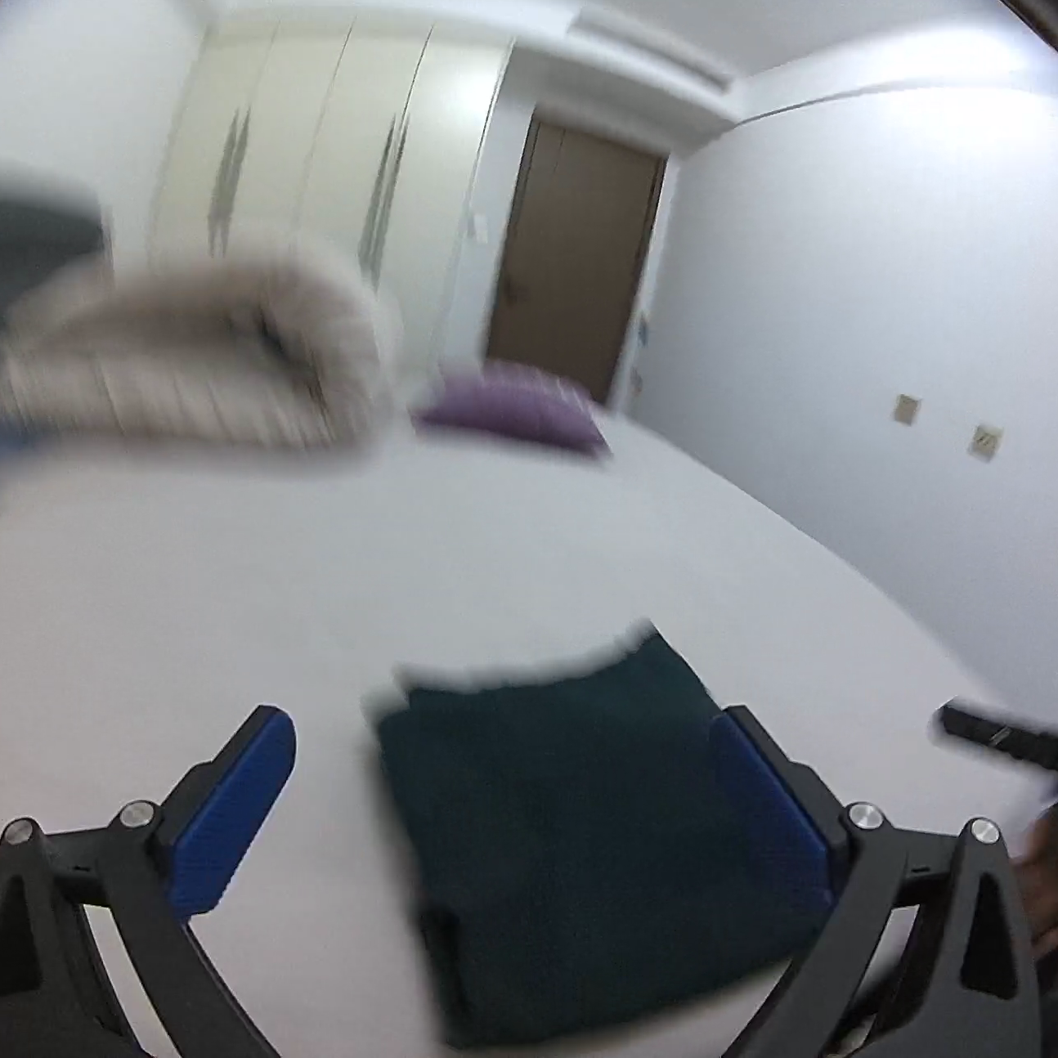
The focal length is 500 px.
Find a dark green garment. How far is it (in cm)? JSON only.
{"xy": [581, 822], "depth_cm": 23.9}
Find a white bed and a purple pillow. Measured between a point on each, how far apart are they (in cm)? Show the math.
White bed: pixel (189, 584), depth ≈ 40.4 cm
Purple pillow: pixel (516, 404), depth ≈ 102.1 cm
Difference in the image plane ≈ 47.7 cm
Depth difference = 102.1 - 40.4 = 61.7 cm
Straight-line distance = √(difference in the image plane² + depth difference²) = √(47.7² + 61.7²) = 78.0 cm
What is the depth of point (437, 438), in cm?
99.6
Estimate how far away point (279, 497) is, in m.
0.604
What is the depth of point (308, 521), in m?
0.564
